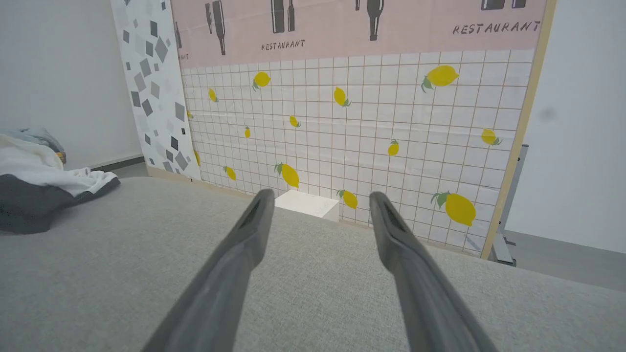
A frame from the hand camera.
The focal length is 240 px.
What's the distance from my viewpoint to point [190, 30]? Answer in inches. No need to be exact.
40 in

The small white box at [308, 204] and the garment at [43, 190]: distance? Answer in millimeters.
672 mm

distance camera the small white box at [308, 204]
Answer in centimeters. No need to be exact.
88 cm

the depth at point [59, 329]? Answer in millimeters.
168 mm

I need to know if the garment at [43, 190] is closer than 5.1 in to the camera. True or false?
False

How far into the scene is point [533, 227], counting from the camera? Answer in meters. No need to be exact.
0.79 m

